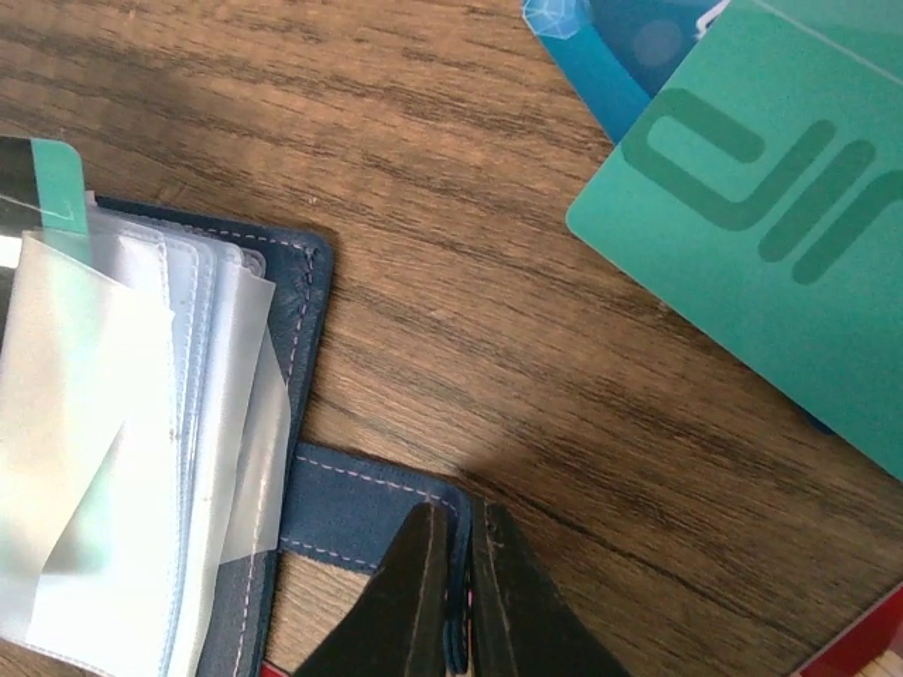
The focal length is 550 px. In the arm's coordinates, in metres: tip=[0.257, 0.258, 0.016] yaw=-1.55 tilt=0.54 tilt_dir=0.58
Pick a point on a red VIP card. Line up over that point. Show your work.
Red VIP card: at (867, 649)
Where the gripper would land: (458, 536)
Offset right in the picture ≈ 0.062 m
Offset up in the picture ≈ -0.012 m
Picture right, in the arm's axes = (cos(yaw), sin(yaw)) = (cos(-1.55), sin(-1.55)) = (0.021, -1.000)
Picture up, in the arm's axes = (-sin(yaw), cos(yaw)) = (1.000, 0.021)
Move = offset right × picture right + offset up × picture up = 0.062 × (0.021, -1.000) + (-0.012) × (1.000, 0.021) = (-0.011, -0.062) m
Target = tip + move = (0.257, 0.258) + (-0.011, -0.062) = (0.246, 0.196) m
Distance to move = √((-0.011)² + (-0.062)²) = 0.063 m
Lined up to begin with (within 0.02 m)? 0.063 ≥ 0.02, so no
